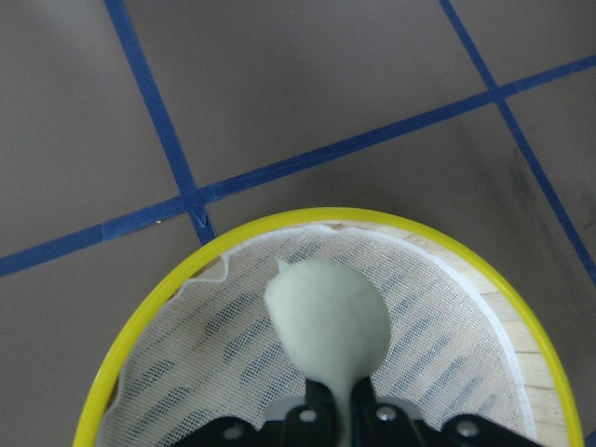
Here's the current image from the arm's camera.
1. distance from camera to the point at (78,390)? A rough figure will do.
The point at (78,390) has a depth from the camera of 0.21 m.
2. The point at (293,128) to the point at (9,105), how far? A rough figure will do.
The point at (293,128) and the point at (9,105) are 0.16 m apart.
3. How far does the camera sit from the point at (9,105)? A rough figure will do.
The distance from the camera to the point at (9,105) is 0.23 m.
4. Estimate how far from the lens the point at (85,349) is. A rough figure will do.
The distance between the lens and the point at (85,349) is 0.21 m.
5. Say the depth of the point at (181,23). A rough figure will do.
Seen from the camera, the point at (181,23) lies at a depth of 0.27 m.
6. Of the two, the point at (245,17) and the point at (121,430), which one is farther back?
Of the point at (245,17) and the point at (121,430), the more distant from the viewpoint is the point at (245,17).
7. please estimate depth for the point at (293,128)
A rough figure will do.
The point at (293,128) is at a depth of 0.28 m.
